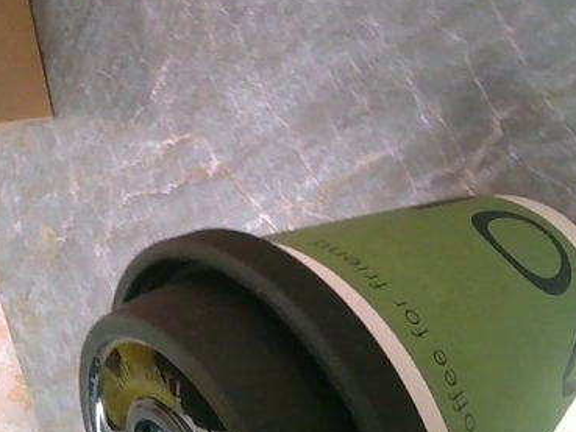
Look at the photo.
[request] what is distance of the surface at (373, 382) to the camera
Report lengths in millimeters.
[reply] 90 millimeters
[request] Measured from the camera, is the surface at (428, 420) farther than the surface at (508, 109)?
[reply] no
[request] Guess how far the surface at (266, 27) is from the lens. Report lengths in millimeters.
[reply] 236 millimeters
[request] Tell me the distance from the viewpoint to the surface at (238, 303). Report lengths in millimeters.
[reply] 101 millimeters
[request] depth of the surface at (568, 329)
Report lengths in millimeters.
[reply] 135 millimeters
